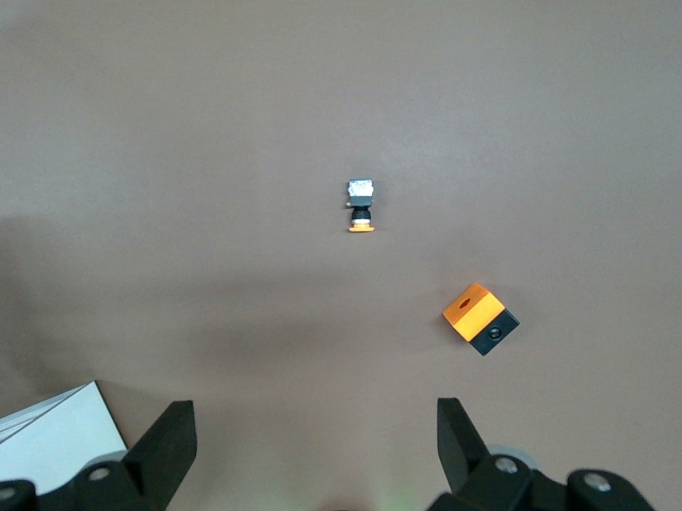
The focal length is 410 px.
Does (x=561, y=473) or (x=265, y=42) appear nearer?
(x=265, y=42)

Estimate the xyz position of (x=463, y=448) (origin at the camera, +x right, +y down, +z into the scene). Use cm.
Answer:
(3.4, 5.5, 11.7)

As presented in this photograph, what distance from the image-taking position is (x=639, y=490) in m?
0.69

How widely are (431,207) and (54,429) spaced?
63.1 cm

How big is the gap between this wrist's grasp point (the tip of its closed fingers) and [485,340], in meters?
0.47

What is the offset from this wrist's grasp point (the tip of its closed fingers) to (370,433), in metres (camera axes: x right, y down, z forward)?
(0.056, 0.237, 0.527)

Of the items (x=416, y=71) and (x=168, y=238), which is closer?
(x=416, y=71)

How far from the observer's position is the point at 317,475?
0.70m

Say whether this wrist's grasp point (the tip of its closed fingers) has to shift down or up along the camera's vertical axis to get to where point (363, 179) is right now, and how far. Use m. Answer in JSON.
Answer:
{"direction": "up", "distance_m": 0.175}

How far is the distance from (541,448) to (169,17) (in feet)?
2.96

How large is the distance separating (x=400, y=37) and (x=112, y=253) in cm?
55.7

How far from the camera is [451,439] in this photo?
13.3cm

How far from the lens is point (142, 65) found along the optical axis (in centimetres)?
61.7

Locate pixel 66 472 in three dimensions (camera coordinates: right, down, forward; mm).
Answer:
(-384, 299, 567)

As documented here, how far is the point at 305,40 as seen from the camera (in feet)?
1.99

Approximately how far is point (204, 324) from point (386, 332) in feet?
0.97

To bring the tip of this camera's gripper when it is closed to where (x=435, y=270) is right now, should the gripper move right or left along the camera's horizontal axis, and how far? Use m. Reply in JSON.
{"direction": "right", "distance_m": 0.155}

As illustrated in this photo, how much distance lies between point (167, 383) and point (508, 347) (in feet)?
1.85

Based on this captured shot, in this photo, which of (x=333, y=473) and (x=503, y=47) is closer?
(x=503, y=47)

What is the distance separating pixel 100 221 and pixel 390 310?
1.583 ft

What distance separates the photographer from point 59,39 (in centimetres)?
61.5

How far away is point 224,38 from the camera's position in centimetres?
60.8

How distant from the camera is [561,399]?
2.211ft

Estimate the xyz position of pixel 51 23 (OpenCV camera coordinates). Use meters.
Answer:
(-0.436, -0.349, 0.612)

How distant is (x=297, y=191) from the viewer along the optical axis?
25.10 inches
